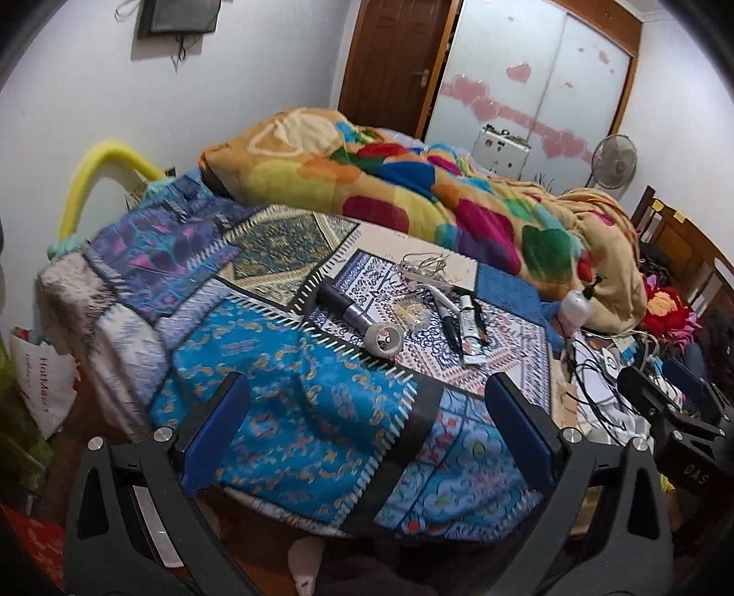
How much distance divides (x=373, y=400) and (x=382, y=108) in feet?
9.291

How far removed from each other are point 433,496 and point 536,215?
2.012ft

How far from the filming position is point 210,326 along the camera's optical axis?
0.933 feet

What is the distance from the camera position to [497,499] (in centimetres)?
23.8

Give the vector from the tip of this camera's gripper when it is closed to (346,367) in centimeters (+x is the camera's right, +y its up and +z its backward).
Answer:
(-2.2, -4.0, -15.5)

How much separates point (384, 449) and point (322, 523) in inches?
5.04

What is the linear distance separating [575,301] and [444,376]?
0.376m

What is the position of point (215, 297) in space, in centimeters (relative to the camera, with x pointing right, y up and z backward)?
(-19.2, -0.2, -31.7)

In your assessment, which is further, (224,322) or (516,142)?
(516,142)

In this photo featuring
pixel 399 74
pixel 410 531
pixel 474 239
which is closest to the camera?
pixel 410 531

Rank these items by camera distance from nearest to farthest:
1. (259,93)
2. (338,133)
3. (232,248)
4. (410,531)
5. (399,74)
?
(410,531) < (232,248) < (338,133) < (259,93) < (399,74)

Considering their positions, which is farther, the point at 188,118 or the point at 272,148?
the point at 188,118

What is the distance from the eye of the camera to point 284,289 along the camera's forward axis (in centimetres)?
35.2

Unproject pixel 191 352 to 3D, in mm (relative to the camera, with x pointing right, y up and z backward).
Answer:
(-190, -61, -256)

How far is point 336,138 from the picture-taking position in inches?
26.71

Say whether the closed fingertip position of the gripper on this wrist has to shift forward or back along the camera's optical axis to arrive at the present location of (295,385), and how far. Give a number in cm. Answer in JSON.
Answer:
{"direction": "forward", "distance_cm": 13.2}

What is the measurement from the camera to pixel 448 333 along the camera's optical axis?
33.8 centimetres

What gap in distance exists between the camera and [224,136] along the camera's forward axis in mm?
1285

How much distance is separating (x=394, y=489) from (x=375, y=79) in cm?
298.5

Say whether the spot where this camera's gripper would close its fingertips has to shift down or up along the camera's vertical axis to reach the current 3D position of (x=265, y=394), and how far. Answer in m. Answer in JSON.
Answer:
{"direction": "down", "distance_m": 0.064}

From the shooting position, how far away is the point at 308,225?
472 mm

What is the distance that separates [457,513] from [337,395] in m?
0.200

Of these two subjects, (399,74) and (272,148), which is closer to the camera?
(272,148)

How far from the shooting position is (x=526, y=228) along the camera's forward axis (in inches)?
21.18

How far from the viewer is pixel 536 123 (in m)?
1.570

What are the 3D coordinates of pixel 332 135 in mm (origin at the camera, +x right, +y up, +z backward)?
(-97, 433, -669)

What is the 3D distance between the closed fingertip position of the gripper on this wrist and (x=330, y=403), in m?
0.150
